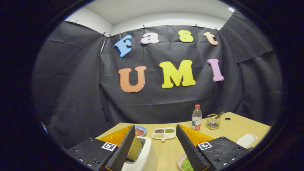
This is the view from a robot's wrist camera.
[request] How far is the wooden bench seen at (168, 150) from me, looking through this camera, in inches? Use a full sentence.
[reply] The z-distance from the camera to the wooden bench seen at (168, 150) is 11.8 inches.
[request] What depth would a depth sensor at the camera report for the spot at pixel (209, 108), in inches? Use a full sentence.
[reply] Measured from the camera, the spot at pixel (209, 108) is 30.1 inches away.
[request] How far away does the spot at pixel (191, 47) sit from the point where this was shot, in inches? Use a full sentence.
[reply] The range from the camera to the spot at pixel (191, 47) is 33.6 inches.
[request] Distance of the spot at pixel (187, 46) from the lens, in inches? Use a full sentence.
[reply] Looking through the camera, the spot at pixel (187, 46) is about 33.9 inches away.
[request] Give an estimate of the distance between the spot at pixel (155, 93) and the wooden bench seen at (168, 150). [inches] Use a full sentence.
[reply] The 3D distance between the spot at pixel (155, 93) and the wooden bench seen at (168, 150) comes to 24.7 inches.
